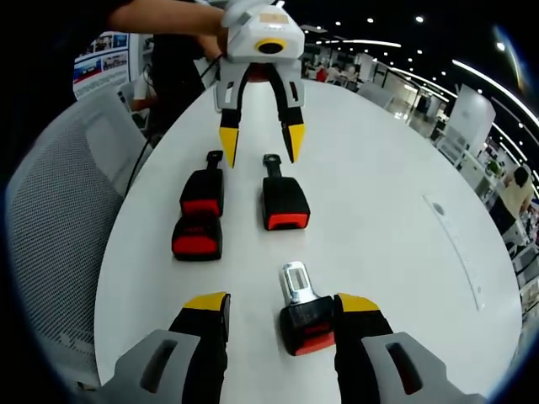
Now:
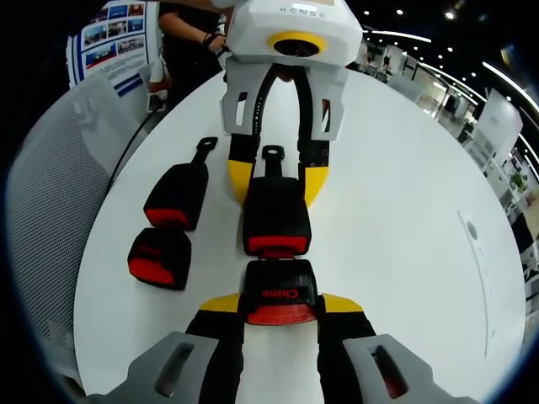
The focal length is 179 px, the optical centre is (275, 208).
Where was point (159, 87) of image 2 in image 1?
[143, 105]
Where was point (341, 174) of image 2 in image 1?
[322, 169]
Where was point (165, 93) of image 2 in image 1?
[147, 112]
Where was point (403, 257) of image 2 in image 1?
[378, 226]
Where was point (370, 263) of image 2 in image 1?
[353, 231]
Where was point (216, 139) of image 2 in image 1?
[221, 151]
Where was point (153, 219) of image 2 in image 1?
[187, 209]
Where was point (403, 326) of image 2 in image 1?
[390, 275]
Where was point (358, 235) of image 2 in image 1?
[341, 212]
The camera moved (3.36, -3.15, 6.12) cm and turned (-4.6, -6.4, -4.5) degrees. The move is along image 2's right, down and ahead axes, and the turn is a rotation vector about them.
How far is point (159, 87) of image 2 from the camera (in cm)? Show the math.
Match in image 1: (143, 105)
Lens distortion: too large to triangulate
Depth ≈ 126.0 cm
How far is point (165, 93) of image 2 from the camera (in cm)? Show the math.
Match in image 1: (147, 112)
Lens distortion: too large to triangulate
Depth ≈ 136.5 cm
